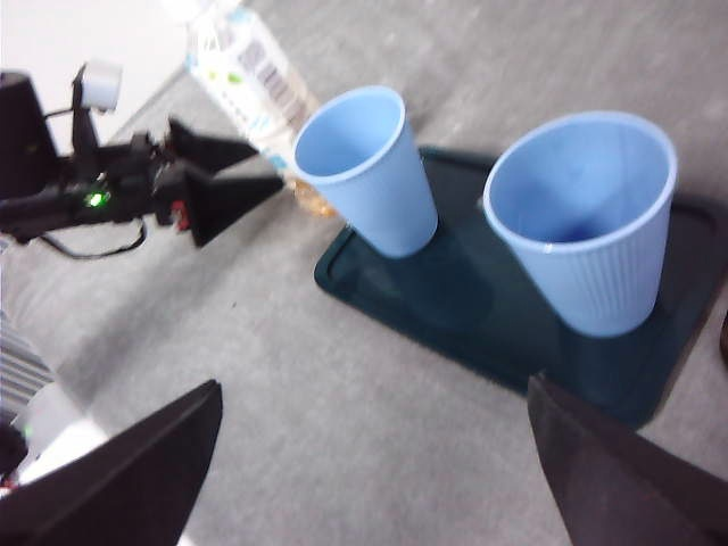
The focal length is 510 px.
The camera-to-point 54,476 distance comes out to 81 millimetres.
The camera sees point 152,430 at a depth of 95 millimetres.
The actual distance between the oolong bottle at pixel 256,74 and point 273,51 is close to 28 millimetres.
